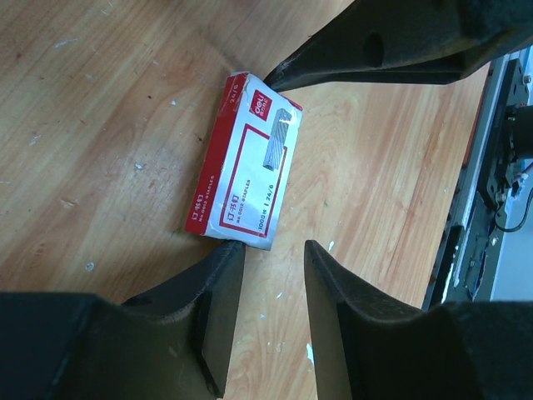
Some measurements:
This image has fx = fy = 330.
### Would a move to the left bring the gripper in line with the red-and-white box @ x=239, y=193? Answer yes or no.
yes

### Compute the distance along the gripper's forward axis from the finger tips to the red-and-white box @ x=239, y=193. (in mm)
6 mm

